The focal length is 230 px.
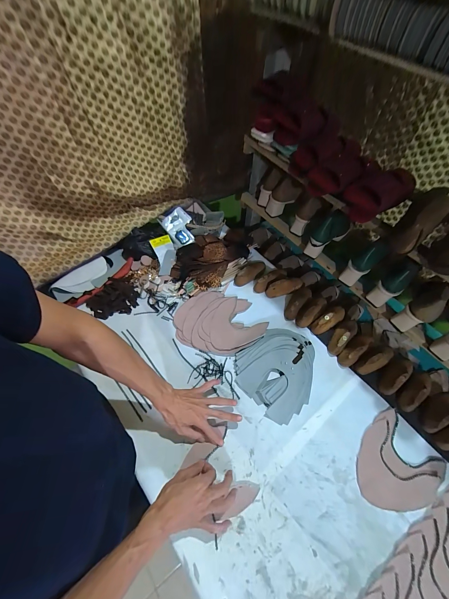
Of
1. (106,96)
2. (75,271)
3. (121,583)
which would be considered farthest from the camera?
(75,271)

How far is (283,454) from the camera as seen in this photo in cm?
54.7

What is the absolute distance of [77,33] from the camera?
20.16 inches

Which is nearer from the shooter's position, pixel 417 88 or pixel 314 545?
pixel 314 545

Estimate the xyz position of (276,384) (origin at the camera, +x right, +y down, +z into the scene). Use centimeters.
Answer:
(13.4, 21.9, 60.0)

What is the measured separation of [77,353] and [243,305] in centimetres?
50.1

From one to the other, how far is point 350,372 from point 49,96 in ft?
3.441

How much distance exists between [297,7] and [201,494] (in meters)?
0.990

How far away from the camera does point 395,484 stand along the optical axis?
0.523 meters

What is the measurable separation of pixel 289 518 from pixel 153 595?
950 mm

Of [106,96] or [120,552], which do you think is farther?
[106,96]

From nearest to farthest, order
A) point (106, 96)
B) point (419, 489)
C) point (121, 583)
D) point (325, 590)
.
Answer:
point (121, 583)
point (325, 590)
point (419, 489)
point (106, 96)

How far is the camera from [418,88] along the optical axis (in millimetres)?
624

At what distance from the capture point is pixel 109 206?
2.672 ft

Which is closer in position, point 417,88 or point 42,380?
point 42,380

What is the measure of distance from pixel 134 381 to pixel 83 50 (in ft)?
2.469

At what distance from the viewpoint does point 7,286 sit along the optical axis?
0.846ft

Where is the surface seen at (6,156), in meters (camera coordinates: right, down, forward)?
(-0.551, -0.361, 0.586)

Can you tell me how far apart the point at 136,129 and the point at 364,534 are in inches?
46.46

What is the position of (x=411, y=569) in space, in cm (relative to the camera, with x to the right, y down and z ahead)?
(35.9, 51.8, 44.6)

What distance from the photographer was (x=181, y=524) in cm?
40.8

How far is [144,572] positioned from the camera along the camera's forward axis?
96.2cm

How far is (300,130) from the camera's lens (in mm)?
608
